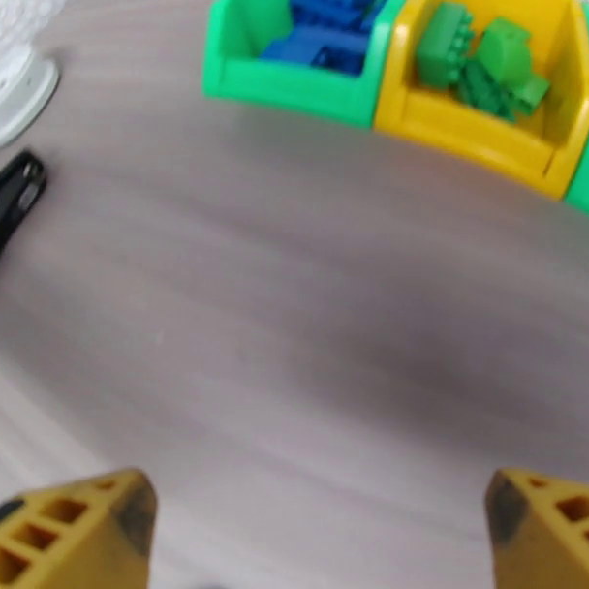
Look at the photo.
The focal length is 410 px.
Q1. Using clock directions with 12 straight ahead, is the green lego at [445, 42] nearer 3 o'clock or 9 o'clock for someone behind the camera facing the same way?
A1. 3 o'clock.

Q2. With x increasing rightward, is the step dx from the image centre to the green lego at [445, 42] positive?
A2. Yes.

